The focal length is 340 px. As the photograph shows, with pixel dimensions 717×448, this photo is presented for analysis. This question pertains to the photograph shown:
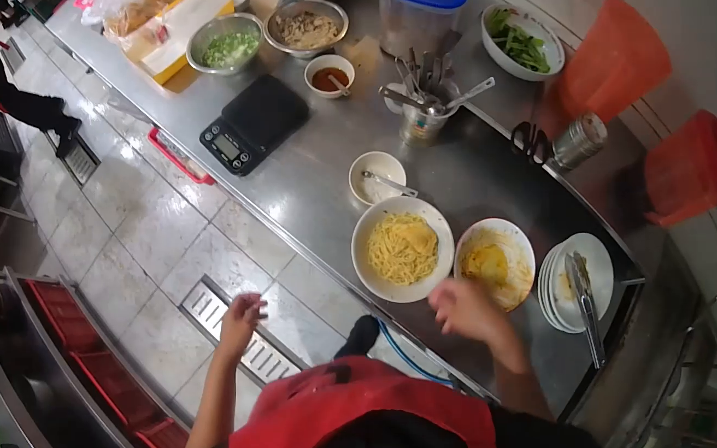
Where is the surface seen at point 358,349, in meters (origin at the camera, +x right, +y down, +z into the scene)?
(0.012, 0.488, 1.262)

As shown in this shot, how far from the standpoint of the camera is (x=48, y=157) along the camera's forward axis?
1447 millimetres

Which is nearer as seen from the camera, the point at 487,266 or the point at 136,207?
the point at 487,266

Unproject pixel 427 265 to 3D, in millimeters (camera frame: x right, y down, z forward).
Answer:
(110, 65, 524)

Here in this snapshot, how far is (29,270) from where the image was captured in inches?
50.11

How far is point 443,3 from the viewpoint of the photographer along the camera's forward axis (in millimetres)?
485

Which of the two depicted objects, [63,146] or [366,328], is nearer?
[366,328]

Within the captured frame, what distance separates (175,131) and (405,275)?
20.59 inches

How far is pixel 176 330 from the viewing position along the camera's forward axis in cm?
129.0

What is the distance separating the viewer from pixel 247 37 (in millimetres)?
634

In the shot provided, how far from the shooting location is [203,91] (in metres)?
0.63

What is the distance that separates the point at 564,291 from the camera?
50.7 cm

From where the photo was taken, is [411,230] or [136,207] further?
[136,207]

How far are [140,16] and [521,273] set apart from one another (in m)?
1.07

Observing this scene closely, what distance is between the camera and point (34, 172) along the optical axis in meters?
1.42

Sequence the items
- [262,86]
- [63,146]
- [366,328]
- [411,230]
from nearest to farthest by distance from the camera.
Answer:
[411,230] < [262,86] < [366,328] < [63,146]

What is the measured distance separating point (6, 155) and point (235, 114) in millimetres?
2152

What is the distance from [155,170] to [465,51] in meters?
1.54

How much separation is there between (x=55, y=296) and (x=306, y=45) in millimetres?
1504

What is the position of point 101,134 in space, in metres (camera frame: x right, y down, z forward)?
(-1.533, -0.552, 1.553)

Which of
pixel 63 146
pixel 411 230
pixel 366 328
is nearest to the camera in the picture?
pixel 411 230

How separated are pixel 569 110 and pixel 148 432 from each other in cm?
157.1

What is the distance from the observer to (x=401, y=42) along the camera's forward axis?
616mm
